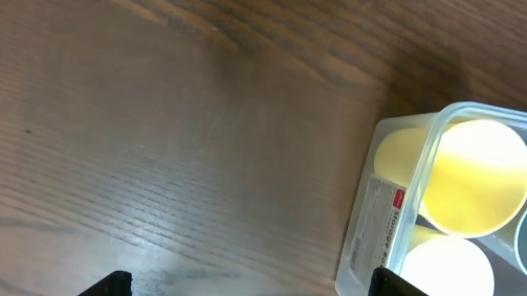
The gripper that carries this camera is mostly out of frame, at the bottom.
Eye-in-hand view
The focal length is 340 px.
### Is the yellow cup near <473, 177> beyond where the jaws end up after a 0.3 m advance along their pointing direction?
No.

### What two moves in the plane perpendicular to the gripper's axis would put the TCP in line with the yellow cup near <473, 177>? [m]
right 0.164 and down 0.040

